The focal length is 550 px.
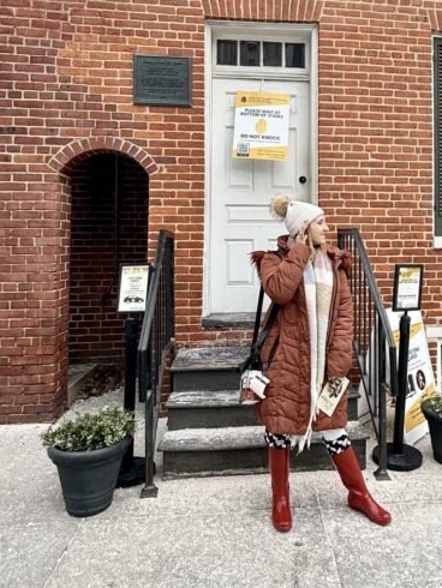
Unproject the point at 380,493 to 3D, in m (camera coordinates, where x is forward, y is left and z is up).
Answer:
(3.49, -1.02, -1.25)

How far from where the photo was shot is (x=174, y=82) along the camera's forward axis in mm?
4760

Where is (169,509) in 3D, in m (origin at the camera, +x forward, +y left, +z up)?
(3.50, 0.26, -1.25)

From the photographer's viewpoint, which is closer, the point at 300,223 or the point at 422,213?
the point at 300,223

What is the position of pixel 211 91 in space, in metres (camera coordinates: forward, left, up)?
(4.97, 0.07, 1.89)

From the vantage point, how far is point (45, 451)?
4484 mm

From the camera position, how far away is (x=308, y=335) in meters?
3.04

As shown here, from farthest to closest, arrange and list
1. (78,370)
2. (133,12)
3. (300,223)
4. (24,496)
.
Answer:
(78,370) → (133,12) → (24,496) → (300,223)

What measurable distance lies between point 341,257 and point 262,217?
6.69ft

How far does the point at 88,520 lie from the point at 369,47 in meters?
4.36

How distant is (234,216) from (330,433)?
8.20 feet

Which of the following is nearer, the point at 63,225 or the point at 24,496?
the point at 24,496

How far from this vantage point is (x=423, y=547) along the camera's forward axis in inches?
114

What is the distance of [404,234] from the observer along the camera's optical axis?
4.91m

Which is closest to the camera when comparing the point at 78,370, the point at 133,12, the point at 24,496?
the point at 24,496

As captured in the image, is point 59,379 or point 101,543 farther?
point 59,379

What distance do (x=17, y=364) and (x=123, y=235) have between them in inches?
70.9

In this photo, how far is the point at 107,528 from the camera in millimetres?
3349

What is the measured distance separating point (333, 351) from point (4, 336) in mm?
3023

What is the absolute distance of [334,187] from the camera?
486 cm

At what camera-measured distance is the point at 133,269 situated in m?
4.00

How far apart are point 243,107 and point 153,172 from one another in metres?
1.01

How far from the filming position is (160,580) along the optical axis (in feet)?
9.33
